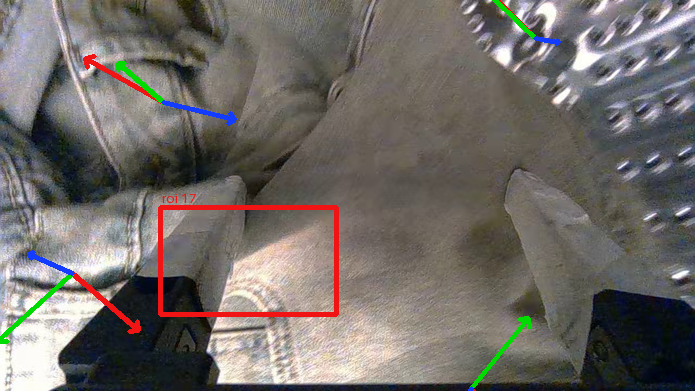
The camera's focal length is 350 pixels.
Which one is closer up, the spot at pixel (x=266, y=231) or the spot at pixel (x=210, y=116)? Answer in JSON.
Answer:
{"value": "spot at pixel (x=266, y=231)"}
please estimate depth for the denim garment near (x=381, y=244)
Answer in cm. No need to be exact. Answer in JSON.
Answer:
{"value_cm": 15}
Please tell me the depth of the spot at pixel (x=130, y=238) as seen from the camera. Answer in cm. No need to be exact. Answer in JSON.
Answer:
{"value_cm": 13}
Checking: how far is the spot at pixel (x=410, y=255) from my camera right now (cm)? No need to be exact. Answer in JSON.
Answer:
{"value_cm": 15}
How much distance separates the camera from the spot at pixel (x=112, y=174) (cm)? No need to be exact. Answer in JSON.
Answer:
{"value_cm": 17}
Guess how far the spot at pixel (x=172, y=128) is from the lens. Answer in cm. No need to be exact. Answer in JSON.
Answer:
{"value_cm": 17}
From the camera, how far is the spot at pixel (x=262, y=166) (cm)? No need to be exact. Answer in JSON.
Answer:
{"value_cm": 17}
